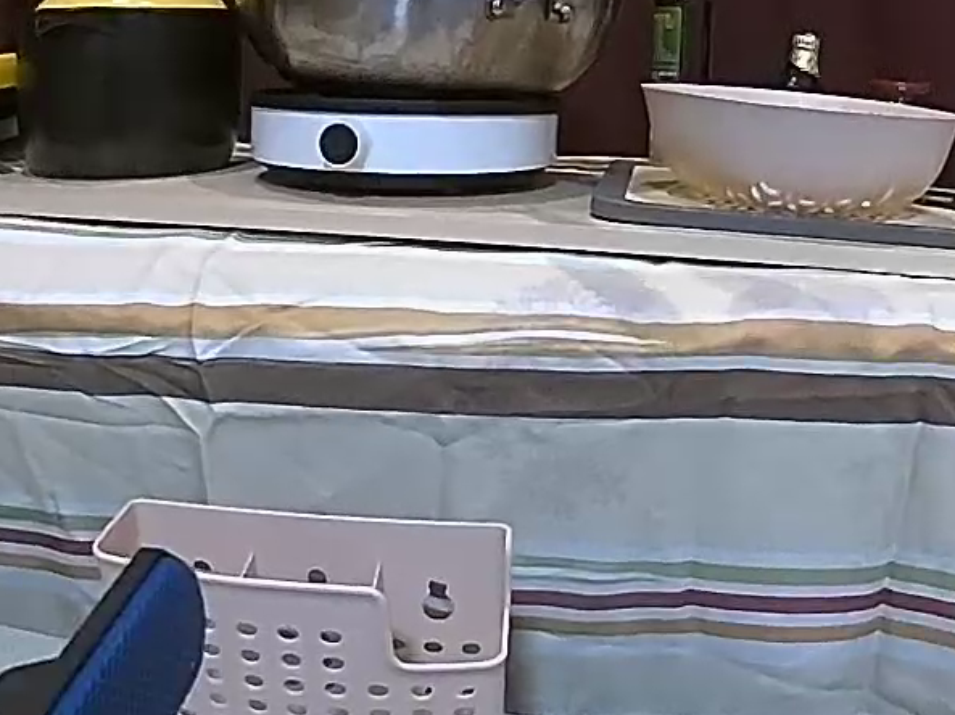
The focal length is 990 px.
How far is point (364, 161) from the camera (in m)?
0.69
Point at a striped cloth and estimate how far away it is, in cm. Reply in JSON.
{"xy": [772, 493], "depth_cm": 58.8}
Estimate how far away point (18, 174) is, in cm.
77.8
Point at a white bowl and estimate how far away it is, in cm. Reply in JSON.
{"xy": [791, 152], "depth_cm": 63.2}
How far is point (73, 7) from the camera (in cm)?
71.9
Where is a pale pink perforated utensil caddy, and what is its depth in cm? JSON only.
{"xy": [351, 690], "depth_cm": 40.2}
